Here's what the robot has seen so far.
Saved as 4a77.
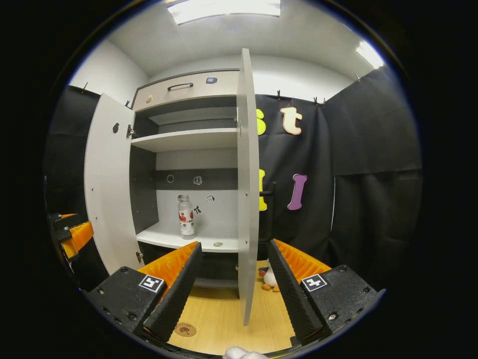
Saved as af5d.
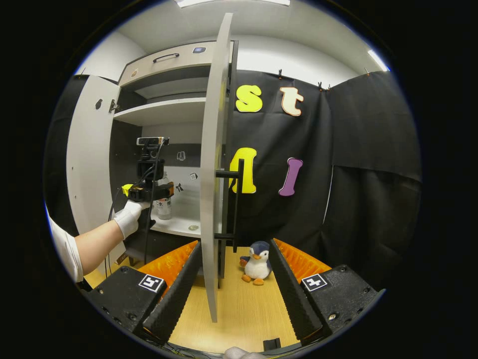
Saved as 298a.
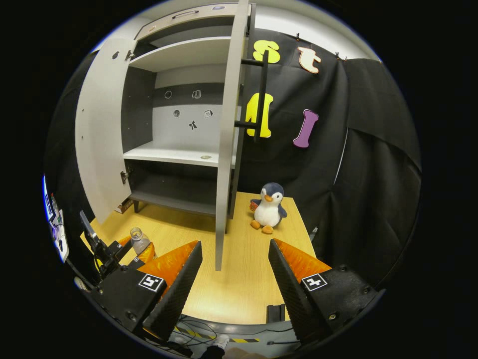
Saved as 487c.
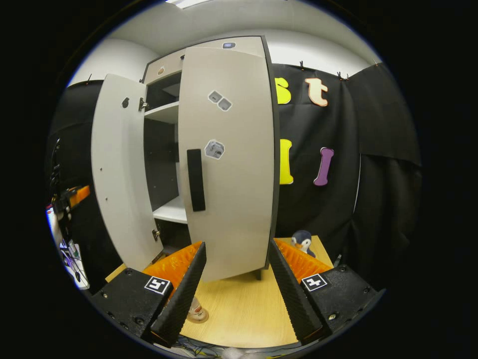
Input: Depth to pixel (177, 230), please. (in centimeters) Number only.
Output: 87.8
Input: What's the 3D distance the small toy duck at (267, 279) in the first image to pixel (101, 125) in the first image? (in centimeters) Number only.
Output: 105.6
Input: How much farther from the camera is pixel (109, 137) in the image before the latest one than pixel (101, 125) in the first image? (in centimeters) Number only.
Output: 8.3
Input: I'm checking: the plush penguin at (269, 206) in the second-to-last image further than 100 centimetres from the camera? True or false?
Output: false
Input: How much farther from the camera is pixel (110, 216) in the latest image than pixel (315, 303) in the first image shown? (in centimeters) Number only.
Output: 37.0
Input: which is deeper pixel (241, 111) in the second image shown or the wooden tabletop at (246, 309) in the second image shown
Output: pixel (241, 111) in the second image shown
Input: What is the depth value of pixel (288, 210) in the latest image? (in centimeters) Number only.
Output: 111.9
